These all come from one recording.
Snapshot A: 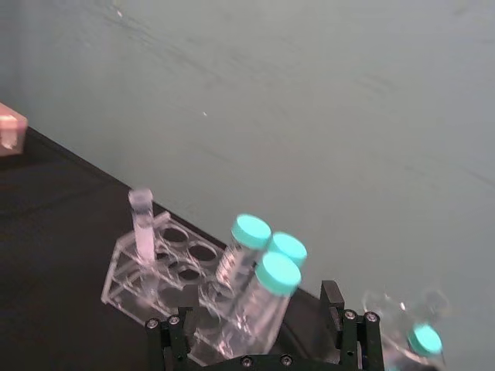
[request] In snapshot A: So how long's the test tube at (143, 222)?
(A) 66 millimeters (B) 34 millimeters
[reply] (A) 66 millimeters
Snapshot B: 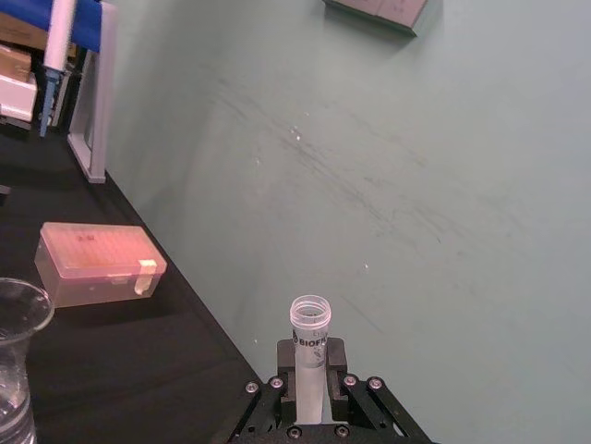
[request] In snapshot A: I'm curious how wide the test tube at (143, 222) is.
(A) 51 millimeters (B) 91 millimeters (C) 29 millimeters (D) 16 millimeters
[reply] (D) 16 millimeters
